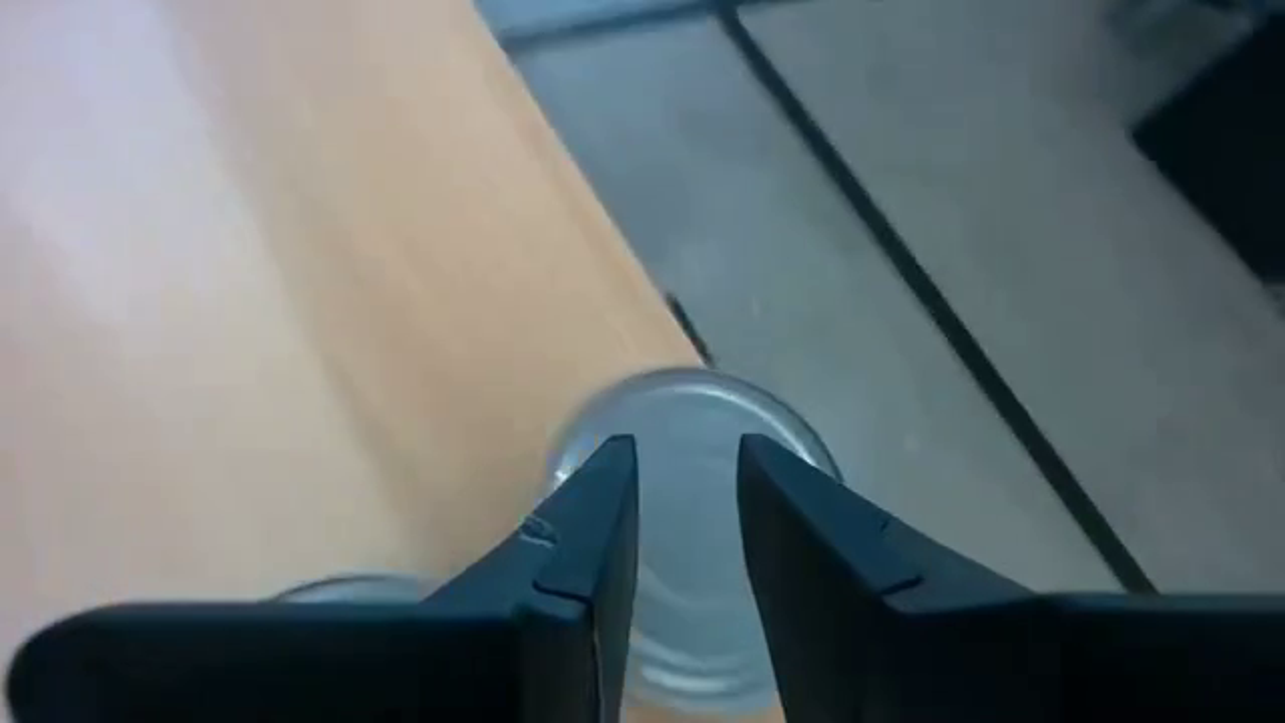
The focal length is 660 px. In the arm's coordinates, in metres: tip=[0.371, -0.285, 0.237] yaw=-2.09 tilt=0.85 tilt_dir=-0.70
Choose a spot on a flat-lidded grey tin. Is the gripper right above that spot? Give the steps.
Flat-lidded grey tin: pixel (703, 611)
Spot straight below the gripper: (616, 568)
Gap right in the image: about 0.015 m
Gap up in the image: about -0.014 m
Image right, in the arm's axes = (cos(yaw), sin(yaw)) = (cos(-2.09), sin(-2.09)) = (-0.496, -0.868)
Image up, in the arm's axes = (-sin(yaw), cos(yaw)) = (0.868, -0.496)
Move = gap right * image right + gap up * image up = 0.015 * (-0.496, -0.868) + (-0.014) * (0.868, -0.496) = (-0.020, -0.006) m
Target = tip + move = (0.371, -0.285) + (-0.020, -0.006) = (0.351, -0.291) m
Length of the move = sqrt((-0.020)^2 + (-0.006)^2) = 0.021 m
Lined up (within 0.02 m)? 0.021 >= 0.02, so no
